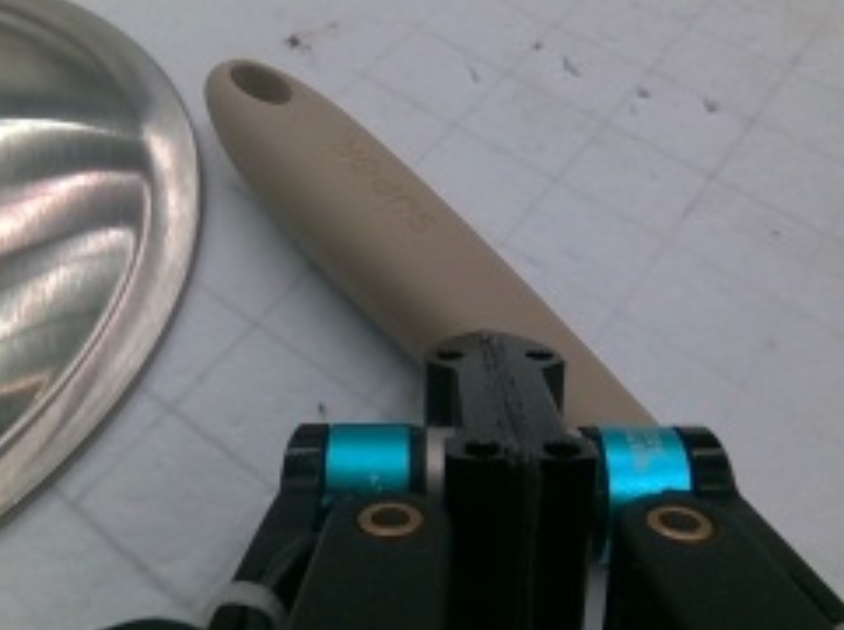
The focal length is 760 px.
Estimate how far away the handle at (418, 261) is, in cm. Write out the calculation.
Actual span: about 1.9 cm
Edges: (369, 311), (460, 220)
Apparent span = sqrt((460 - 369)^2 + (311 - 220)^2) = 129 px
Distance = focal length * actual span / apparent span = 760 * 1.9 / 129 = 11.2 cm
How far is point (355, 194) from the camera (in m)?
0.109
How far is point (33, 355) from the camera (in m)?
0.120
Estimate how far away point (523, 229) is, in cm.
13.9
